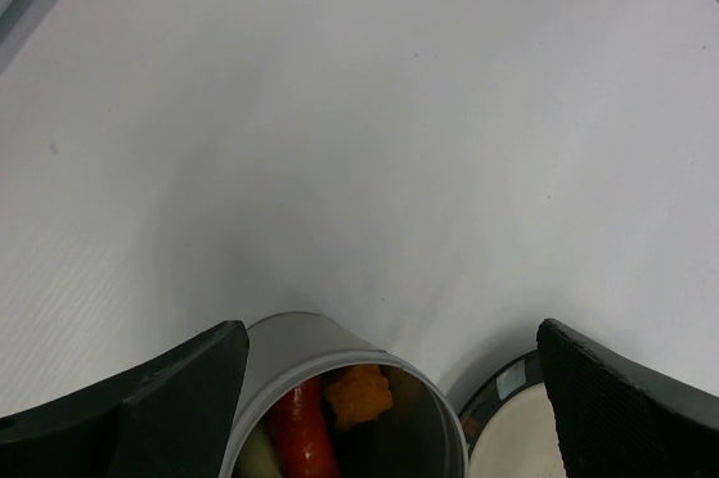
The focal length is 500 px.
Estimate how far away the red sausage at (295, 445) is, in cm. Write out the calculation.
Real size ≈ 2.7 cm
Endpoints: (275, 450), (328, 439)
Apparent size = √((328 - 275)² + (450 - 439)²) = 54 px
Distance from the camera = focal length · real size / apparent size = 500 · 2.7 / 54 = 25.0 cm
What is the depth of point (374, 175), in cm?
35.8
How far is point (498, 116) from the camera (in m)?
0.39
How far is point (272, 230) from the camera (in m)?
0.34
